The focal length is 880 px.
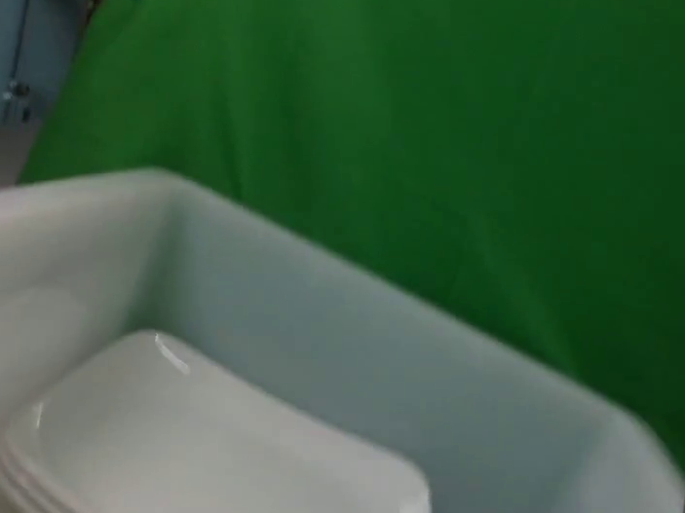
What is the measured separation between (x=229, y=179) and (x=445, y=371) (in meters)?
0.229

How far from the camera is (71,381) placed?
1.700 feet

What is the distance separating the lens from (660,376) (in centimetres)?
66.3

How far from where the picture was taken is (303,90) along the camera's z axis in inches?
26.98

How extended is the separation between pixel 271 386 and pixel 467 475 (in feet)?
0.516

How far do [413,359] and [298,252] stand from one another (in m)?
0.114

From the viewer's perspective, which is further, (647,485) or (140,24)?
(140,24)

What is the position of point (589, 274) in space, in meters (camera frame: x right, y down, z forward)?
(0.190, 0.013, 0.662)

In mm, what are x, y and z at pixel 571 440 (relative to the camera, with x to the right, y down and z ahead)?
(165, 133, 622)

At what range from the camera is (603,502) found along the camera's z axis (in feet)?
1.834

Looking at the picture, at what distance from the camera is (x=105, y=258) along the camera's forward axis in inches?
21.37

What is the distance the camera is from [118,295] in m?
0.586

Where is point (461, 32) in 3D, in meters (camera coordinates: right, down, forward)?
(0.089, -0.168, 0.653)

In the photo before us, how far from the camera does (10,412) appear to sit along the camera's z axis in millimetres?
487

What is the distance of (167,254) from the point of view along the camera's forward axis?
64.5 centimetres

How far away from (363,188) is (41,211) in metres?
0.293

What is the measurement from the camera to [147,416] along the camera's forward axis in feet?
1.769

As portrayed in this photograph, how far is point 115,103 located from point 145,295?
0.174 m

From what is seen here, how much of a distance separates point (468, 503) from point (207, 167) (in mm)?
327
